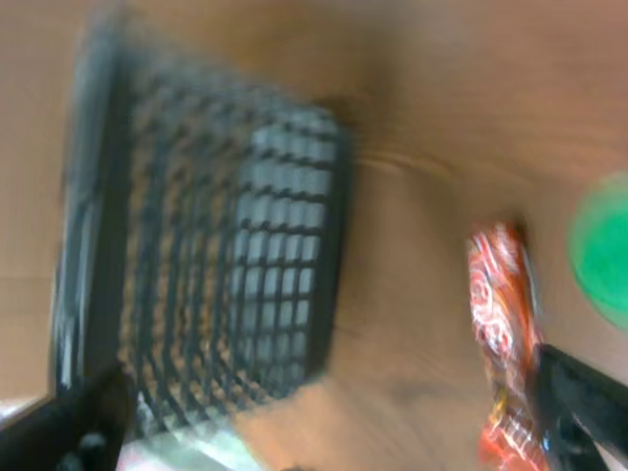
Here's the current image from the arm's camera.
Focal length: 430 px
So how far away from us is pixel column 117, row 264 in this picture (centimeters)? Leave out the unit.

33.0

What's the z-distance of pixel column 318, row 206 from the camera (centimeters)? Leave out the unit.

46.2

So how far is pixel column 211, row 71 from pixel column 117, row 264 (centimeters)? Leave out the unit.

18.2

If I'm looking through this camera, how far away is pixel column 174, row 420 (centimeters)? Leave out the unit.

39.3

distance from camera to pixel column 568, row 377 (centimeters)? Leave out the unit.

7.6

